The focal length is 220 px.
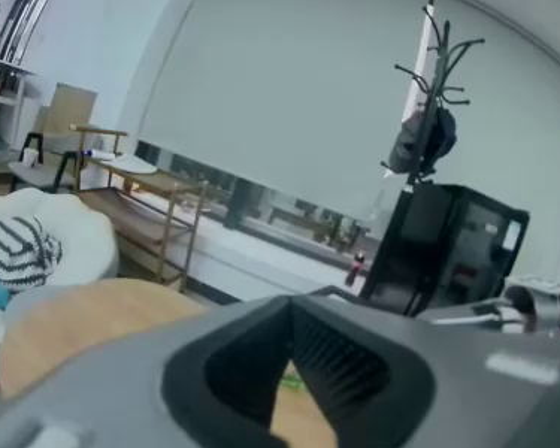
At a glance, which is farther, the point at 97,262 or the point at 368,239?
the point at 368,239

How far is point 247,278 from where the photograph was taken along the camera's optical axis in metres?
1.27

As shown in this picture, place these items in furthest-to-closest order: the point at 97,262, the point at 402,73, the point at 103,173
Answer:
the point at 103,173 → the point at 402,73 → the point at 97,262

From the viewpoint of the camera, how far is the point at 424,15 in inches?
37.40

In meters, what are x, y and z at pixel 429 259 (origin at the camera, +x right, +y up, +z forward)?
(0.556, -0.148, 0.765)

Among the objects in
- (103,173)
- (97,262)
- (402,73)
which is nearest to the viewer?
(97,262)

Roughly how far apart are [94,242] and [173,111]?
3.458 ft

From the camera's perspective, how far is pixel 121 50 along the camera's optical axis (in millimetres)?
1114

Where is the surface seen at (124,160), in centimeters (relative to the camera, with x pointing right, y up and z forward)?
(-77.2, 28.9, 94.9)

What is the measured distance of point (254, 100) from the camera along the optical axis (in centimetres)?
126.0

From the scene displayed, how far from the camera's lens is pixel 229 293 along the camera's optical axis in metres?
1.31

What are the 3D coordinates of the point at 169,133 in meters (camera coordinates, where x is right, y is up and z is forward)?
(-0.782, 0.613, 1.390)

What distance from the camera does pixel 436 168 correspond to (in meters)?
1.17

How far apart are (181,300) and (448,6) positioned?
7.488 ft

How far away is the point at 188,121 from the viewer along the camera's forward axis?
135.2cm

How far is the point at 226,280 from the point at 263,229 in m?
0.44

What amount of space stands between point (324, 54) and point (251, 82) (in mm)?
503

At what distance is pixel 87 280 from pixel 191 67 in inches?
56.58

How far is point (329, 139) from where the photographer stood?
4.080ft

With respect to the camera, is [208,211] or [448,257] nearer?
[448,257]

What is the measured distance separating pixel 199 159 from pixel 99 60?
1.20m

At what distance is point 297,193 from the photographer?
1.34m

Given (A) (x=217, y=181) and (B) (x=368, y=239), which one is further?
(A) (x=217, y=181)
